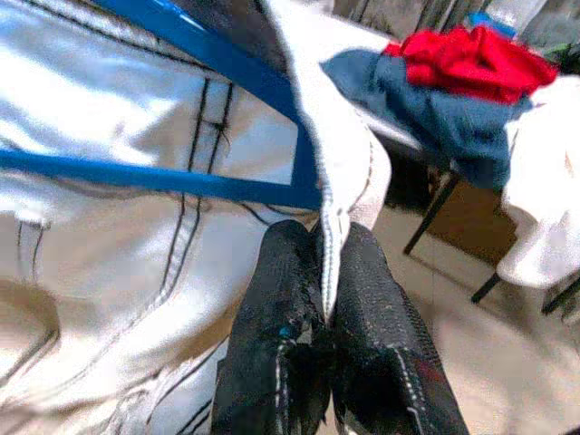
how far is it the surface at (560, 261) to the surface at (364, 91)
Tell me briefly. Around 33.2 cm, point to point.
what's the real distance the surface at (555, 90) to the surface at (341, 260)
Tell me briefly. Close to 61.0 cm.
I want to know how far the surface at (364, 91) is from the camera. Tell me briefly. I'd estimate 51.0 cm.
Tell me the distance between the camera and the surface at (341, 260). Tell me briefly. Approximately 7.0 cm.
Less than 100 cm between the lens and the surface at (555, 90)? Yes.
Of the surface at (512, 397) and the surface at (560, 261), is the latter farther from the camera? No.
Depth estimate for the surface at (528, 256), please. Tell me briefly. That's 45.3 cm.
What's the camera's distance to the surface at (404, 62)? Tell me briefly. The camera is 50.3 cm from the surface at (404, 62).
